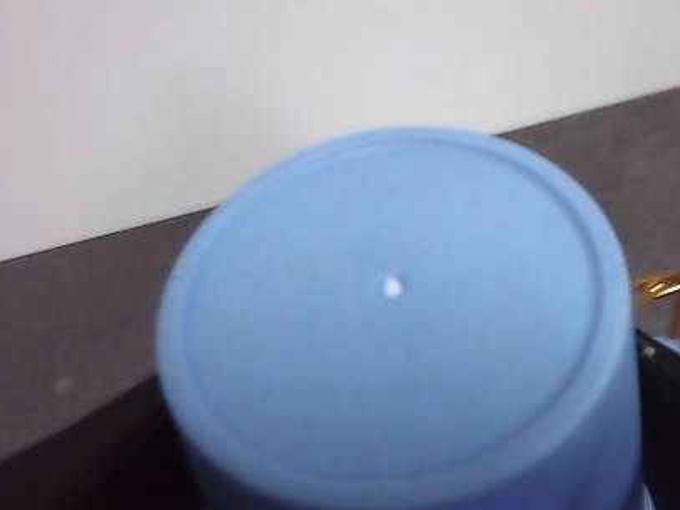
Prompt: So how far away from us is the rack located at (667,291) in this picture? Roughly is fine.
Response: about 0.43 metres

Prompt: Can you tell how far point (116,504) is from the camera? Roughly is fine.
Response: about 0.10 metres

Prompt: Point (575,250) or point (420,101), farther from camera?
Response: point (420,101)

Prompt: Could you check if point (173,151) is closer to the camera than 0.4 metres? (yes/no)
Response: no

